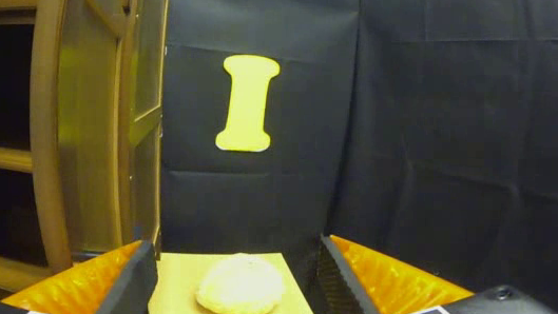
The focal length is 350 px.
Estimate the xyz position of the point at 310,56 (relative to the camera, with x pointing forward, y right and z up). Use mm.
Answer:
(983, 102, 342)

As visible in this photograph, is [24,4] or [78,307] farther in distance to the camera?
[24,4]

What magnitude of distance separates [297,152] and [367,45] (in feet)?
1.453

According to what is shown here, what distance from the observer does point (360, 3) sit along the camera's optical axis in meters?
1.011

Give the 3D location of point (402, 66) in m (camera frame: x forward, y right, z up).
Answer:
(0.896, 0.361, 0.275)

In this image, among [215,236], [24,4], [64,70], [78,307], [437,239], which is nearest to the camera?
[78,307]

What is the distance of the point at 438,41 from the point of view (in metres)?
0.783

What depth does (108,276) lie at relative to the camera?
116mm

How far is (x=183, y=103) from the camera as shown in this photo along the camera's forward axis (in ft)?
2.924

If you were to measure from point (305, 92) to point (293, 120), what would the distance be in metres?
0.104

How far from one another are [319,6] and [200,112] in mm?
524

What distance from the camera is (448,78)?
769 mm

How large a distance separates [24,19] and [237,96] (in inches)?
26.23

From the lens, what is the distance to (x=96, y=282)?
0.358 feet

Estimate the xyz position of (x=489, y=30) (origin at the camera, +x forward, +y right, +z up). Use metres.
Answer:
(0.646, 0.520, 0.305)

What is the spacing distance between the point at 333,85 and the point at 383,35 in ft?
0.791

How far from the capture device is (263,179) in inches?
41.01

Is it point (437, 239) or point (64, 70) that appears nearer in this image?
point (64, 70)

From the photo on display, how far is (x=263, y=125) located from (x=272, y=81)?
0.492 ft

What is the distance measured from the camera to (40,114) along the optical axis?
4.15 inches

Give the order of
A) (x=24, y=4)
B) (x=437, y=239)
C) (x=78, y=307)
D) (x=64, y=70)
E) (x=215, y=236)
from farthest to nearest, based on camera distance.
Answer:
(x=215, y=236) → (x=437, y=239) → (x=24, y=4) → (x=64, y=70) → (x=78, y=307)

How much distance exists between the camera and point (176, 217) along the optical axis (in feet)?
3.244

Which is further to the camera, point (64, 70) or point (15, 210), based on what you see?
point (15, 210)
